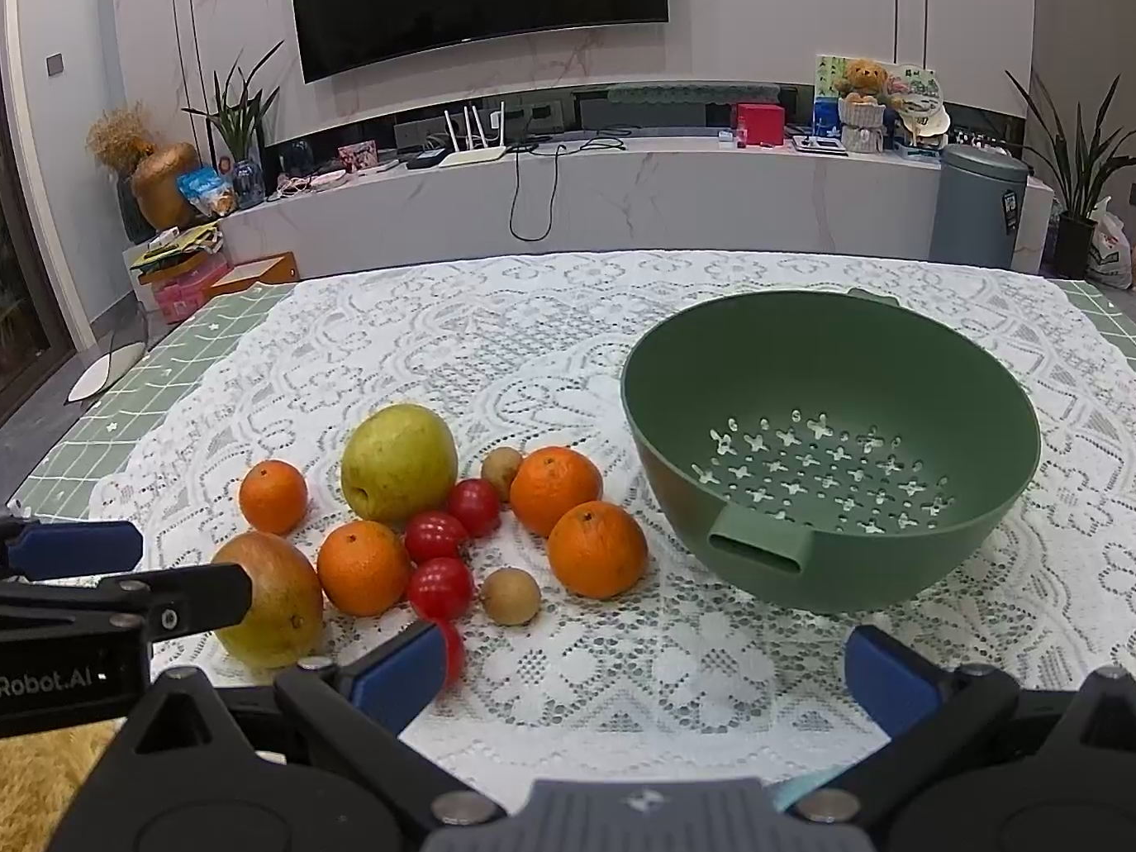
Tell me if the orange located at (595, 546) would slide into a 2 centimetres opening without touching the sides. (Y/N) N
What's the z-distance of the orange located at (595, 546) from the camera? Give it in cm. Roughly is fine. about 26 centimetres
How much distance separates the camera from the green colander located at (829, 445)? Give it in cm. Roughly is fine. about 36 centimetres
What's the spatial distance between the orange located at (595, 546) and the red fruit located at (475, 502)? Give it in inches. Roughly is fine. about 3 inches
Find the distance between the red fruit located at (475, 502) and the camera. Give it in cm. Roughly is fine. about 31 centimetres
